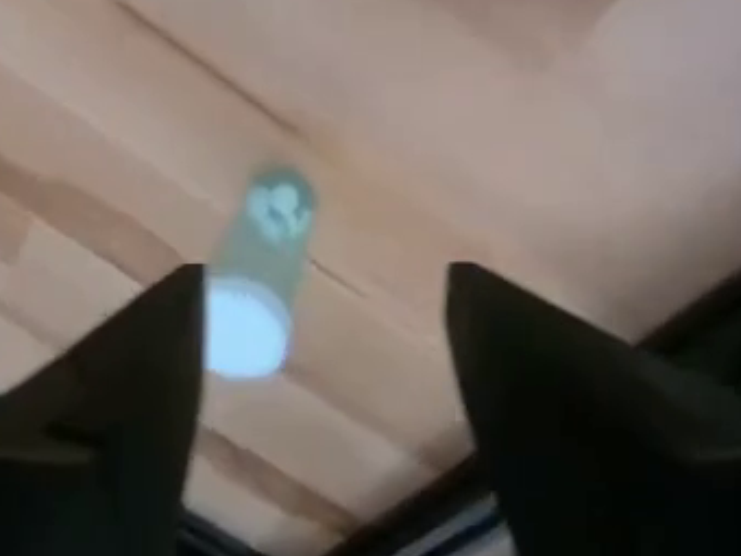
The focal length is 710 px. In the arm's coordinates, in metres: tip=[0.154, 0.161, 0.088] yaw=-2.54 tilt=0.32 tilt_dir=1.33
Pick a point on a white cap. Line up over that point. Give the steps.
White cap: pixel (245, 317)
Going straight down, the gripper lands at: (406, 55)
Gap right in the picture: about -0.028 m
Gap up in the picture: about -0.045 m
Picture right, in the arm's axes = (cos(yaw), sin(yaw)) = (cos(-2.54), sin(-2.54)) = (-0.824, -0.566)
Picture up, in the arm's axes = (-sin(yaw), cos(yaw)) = (0.566, -0.824)
Move = gap right * picture right + gap up * picture up = -0.028 * (-0.824, -0.566) + (-0.045) * (0.566, -0.824) = (-0.002, 0.053) m
Target = tip + move = (0.154, 0.161) + (-0.002, 0.053) = (0.152, 0.214) m
Length of the move = sqrt((-0.002)^2 + 0.053^2) = 0.053 m
Lined up before the move (within 0.02 m)? 0.053 >= 0.02, so no
